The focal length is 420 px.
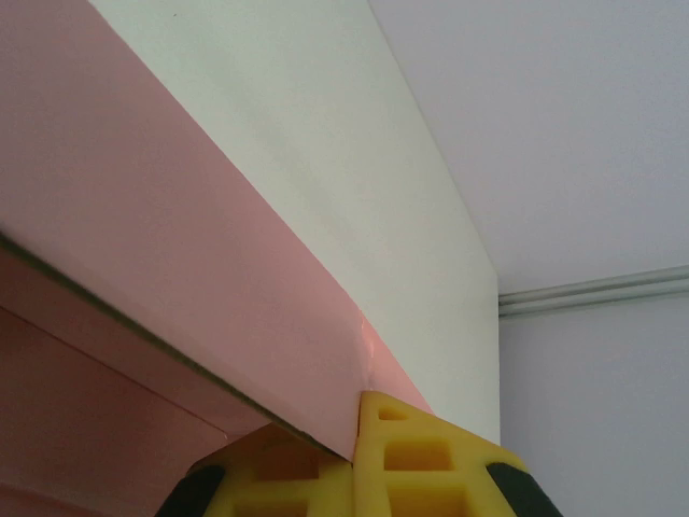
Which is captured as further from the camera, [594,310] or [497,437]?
[594,310]

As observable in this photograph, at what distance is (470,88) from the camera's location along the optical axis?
44.7 centimetres

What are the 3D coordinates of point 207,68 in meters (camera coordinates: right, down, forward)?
(-0.070, -0.095, 0.211)

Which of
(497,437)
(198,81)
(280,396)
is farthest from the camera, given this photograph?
(497,437)

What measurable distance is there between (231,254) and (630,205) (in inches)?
24.06

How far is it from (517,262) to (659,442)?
286 mm

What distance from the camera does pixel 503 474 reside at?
2.37 inches

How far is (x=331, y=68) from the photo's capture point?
330mm

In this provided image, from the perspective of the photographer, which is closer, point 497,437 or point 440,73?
point 440,73

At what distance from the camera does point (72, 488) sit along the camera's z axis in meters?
0.115

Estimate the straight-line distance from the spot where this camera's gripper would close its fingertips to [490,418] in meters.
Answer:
0.482

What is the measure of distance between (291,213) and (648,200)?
0.504 meters

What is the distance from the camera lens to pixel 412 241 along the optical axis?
40.5 centimetres

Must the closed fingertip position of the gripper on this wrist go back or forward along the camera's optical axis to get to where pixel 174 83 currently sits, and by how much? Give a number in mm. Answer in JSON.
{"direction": "forward", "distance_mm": 97}

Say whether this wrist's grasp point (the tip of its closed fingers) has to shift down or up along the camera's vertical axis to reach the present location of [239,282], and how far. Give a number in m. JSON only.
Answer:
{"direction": "up", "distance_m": 0.032}

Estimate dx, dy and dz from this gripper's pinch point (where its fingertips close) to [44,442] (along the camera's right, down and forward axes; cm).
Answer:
(-8.2, 1.4, 1.8)

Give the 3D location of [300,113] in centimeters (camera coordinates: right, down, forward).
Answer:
(-3.1, -9.6, 27.9)

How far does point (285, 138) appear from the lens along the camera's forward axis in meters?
0.258

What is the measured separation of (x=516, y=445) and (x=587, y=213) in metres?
0.329

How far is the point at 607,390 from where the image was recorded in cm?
56.6

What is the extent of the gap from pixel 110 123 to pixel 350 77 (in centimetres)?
33.4

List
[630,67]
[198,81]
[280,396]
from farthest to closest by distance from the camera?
[630,67], [198,81], [280,396]

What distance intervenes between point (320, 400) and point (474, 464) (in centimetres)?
2.5

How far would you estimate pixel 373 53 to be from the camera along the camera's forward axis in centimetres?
41.1

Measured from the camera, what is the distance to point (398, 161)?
41.5 cm

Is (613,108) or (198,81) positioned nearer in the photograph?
(198,81)

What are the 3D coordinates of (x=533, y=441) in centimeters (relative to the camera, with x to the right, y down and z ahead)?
(25.4, 25.0, 56.8)
